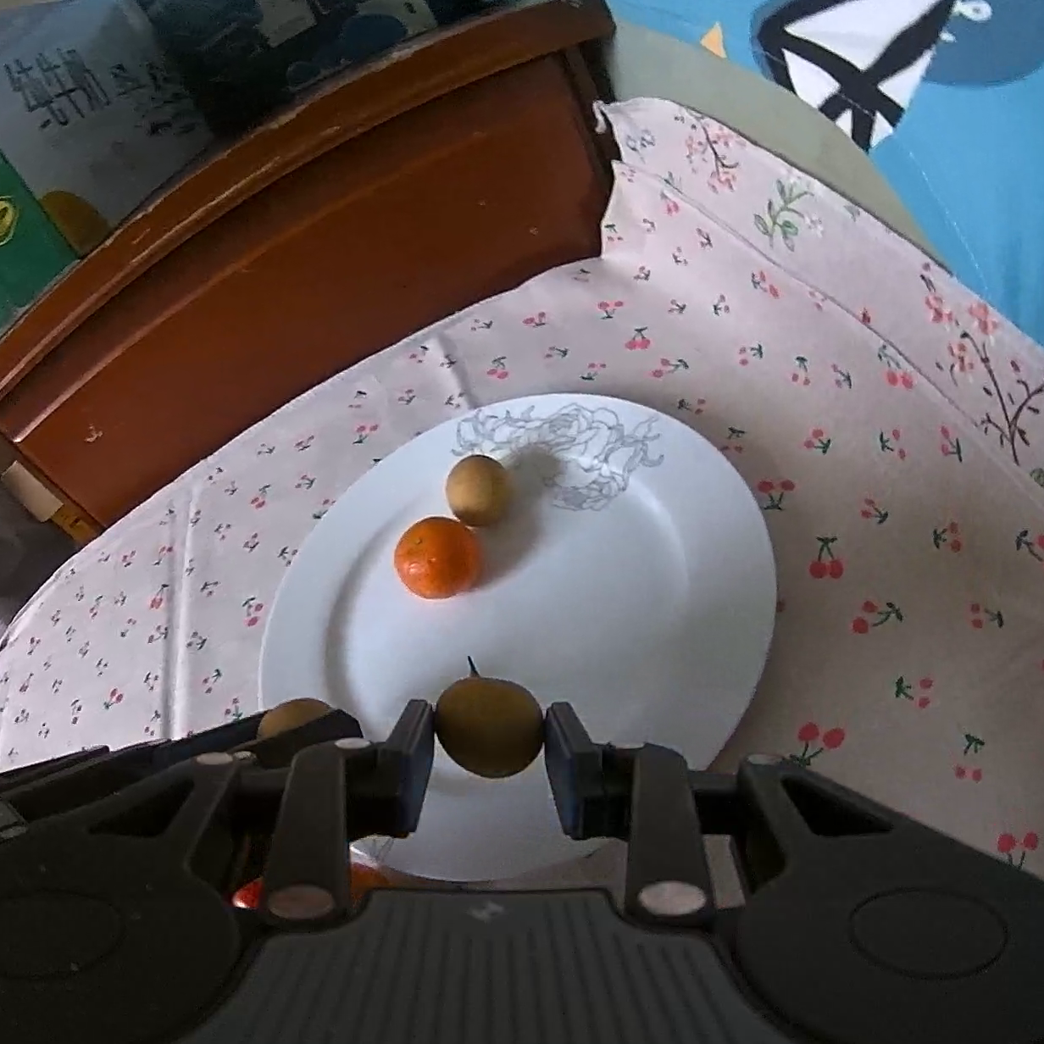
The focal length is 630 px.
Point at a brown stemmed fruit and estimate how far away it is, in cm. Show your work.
Pixel: (488, 730)
Edges: (475, 774), (501, 679)
Size in pixels = √((501 - 475)² + (774 - 679)²) = 98 px
Physical size ≈ 2.2 cm
Depth = focal length · physical size / size in pixels = 630 · 2.2 / 98 = 14.1 cm
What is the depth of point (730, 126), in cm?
19.6
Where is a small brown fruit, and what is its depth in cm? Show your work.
Pixel: (478, 488)
Edges: (478, 454), (478, 527)
Size in pixels = 527 - 454 = 73 px
Physical size ≈ 2.9 cm
Depth = focal length · physical size / size in pixels = 630 · 2.9 / 73 = 25.0 cm
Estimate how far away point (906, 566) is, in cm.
17.9
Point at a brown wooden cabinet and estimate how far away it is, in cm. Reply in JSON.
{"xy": [291, 253], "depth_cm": 31.0}
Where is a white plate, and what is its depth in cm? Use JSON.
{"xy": [664, 592], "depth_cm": 20.9}
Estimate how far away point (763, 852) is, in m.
0.07
